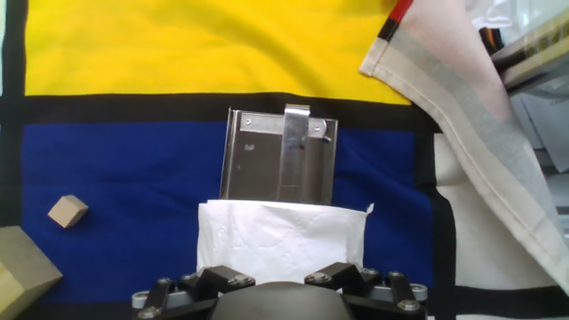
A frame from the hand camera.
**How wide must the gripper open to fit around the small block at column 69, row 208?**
2.2 cm.

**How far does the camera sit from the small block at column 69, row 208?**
33.8 cm.

